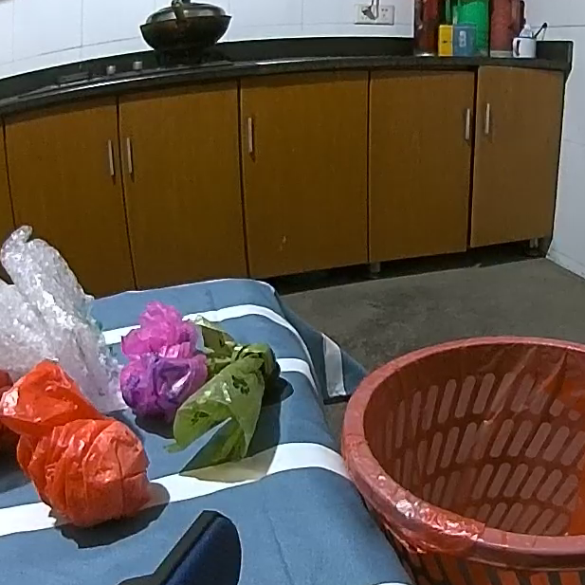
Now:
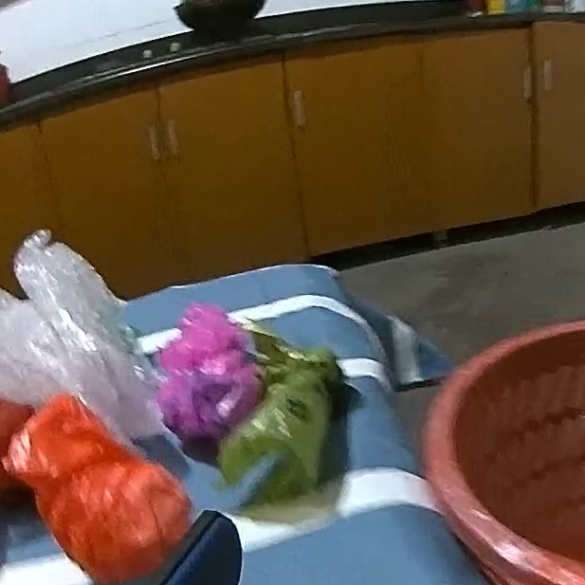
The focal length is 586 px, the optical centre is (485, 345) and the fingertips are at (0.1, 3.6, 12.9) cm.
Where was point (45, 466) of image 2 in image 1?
[30, 414]
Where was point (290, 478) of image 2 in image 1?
[230, 445]
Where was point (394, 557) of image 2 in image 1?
[311, 508]
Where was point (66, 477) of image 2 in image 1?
[47, 426]
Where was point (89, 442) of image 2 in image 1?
[67, 400]
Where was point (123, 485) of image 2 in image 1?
[95, 436]
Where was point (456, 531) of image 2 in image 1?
[362, 492]
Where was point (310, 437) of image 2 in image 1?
[248, 408]
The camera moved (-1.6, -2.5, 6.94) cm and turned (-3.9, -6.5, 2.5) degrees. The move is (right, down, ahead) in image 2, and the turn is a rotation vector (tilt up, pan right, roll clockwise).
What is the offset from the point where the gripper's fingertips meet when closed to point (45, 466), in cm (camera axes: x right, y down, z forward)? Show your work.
Same point in image 1: (30, 414)
Lens distortion: too large to triangulate
Depth by eye ≈ 21.7 cm
Right of the camera ≈ -21.1 cm
Down from the camera ≈ 5.8 cm
Offset = (right, down, depth) - fingertips = (-21.1, 5.8, 21.7) - (0.1, 3.6, 12.9) = (-21.2, 2.2, 8.8) cm
Between the fingers? no
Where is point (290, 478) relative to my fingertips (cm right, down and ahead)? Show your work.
Same point in image 1: (230, 445)
Lens distortion: large, but it mostly cancels out here
Without the rotation = (230, 445) rotated by (3.9, 6.5, -2.5) degrees = (311, 410)
Shift in y = 410 - 478 = -68 px
Pixels from centre = 410 - 345 = 65 px
Depth = (focal length · move down - pixels from centre · move ahead) / shift = (586 · (-2.5) - 65 · 6.94) / (-68) = (-1465 - 451.1) / (-68) = -1916.1 / (-68) = 28.2 cm
Right of the camera ≈ -9.9 cm
Down from the camera ≈ 6.7 cm
Offset = (right, down, depth) - fingertips = (-9.9, 6.7, 28.2) - (0.1, 3.6, 12.9) = (-10.0, 3.1, 15.3) cm
Between the fingers? no
